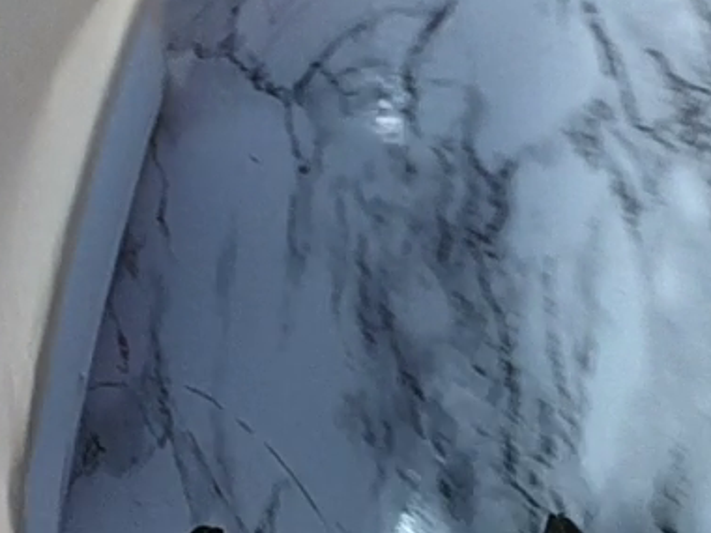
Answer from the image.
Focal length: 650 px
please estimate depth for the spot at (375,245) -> 13.1 cm
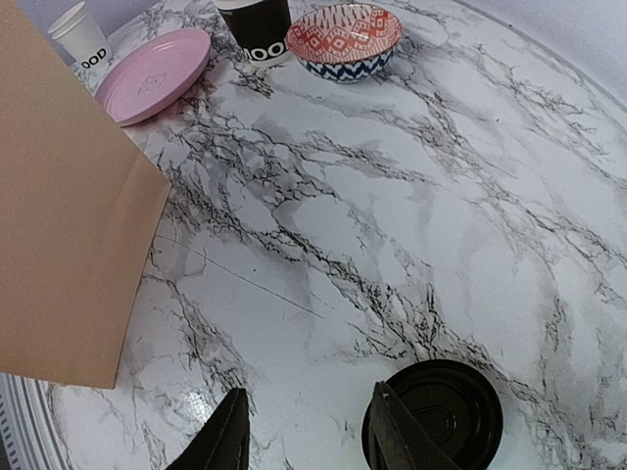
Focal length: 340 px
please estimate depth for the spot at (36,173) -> 17.0 cm
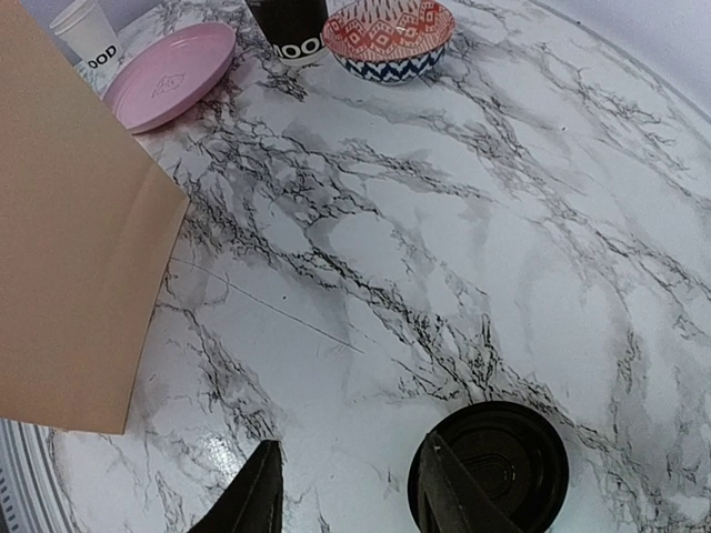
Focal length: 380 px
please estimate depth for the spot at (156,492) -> 21.8 cm
